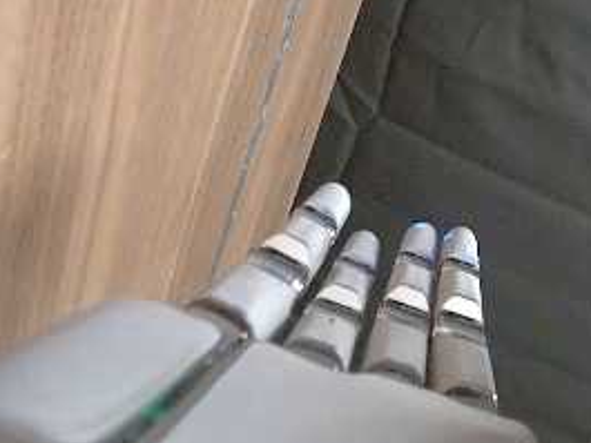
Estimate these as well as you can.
The spot at (402,101) — depth?
=> About 25.3 inches from the camera.
What's the distance to the spot at (415,87) from the camera position?
=> Estimated at 25.0 inches.
Compute the depth of the spot at (224,228) in camera coordinates.
=> About 18.3 inches from the camera.
Between the spot at (270,221) and the spot at (308,50), which is at greater depth?
=> Probably the spot at (270,221).
What depth does the camera see the spot at (493,70) at?
=> Maybe 23.6 inches.
How much distance lies between the spot at (415,87) and the spot at (402,101), point to point?
=> ~0.9 inches
